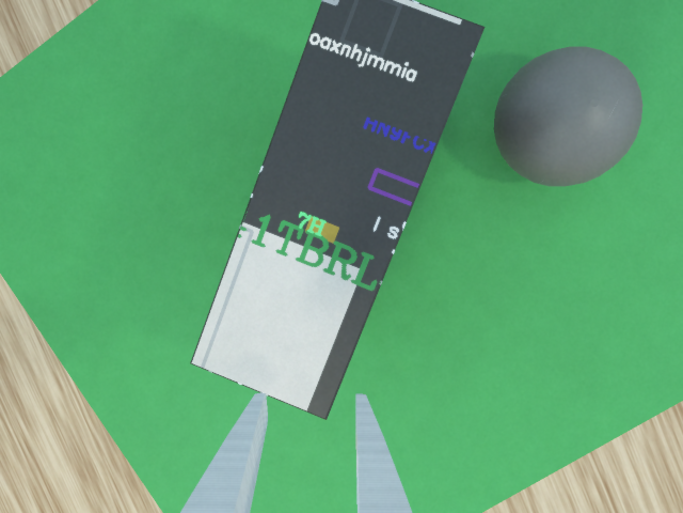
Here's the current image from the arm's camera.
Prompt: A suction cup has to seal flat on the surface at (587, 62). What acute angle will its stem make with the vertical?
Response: 36 degrees

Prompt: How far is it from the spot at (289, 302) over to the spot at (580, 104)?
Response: 15.1 centimetres

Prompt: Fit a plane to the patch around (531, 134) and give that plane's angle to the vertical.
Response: 41 degrees

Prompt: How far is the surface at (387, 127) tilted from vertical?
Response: 90 degrees

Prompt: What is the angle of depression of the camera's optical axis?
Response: 83 degrees

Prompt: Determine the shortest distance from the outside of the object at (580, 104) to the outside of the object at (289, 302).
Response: 2.6 centimetres

